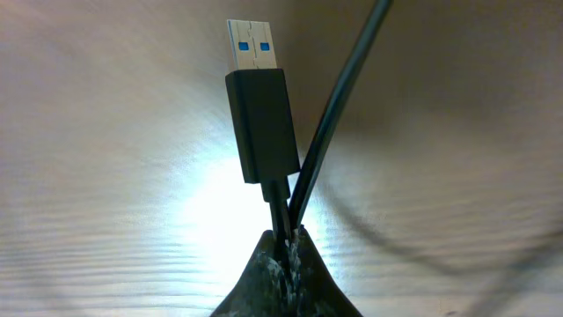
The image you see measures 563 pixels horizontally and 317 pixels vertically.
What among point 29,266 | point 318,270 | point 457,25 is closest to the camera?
point 318,270

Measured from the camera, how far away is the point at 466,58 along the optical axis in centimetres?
11.7

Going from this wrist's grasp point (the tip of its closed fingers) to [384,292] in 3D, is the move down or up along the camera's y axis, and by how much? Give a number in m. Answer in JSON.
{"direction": "down", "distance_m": 0.039}

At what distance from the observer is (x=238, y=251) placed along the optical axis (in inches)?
6.08

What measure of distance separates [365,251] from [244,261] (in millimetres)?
65

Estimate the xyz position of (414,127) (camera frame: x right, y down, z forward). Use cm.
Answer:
(6.1, -1.3, 12.7)

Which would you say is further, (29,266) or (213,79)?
(29,266)

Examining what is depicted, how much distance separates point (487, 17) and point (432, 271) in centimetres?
12.1

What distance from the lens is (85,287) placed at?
171mm

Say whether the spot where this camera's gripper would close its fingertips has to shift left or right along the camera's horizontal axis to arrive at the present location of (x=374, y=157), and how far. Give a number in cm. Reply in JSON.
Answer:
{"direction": "right", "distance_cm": 4.5}

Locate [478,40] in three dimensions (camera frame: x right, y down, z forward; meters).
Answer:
(0.081, -0.047, 0.115)

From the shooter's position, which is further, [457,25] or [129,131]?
[129,131]

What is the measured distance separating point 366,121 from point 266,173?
60mm

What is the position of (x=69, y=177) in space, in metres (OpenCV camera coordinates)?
(-0.110, 0.011, 0.149)

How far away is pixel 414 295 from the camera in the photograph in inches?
6.05

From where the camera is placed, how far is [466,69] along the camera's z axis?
118 millimetres

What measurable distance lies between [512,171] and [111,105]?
19.0 cm

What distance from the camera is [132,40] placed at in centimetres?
12.6

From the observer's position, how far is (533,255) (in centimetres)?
14.1

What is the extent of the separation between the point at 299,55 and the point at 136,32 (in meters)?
0.07

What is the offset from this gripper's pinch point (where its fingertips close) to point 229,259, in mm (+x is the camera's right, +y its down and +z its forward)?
(-27, 21, 62)

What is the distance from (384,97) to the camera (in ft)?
0.41

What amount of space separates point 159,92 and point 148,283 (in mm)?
111

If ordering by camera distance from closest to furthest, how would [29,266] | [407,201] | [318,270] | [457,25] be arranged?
[318,270] < [457,25] < [407,201] < [29,266]

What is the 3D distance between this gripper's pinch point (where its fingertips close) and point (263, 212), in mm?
52

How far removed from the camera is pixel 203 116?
0.13 meters
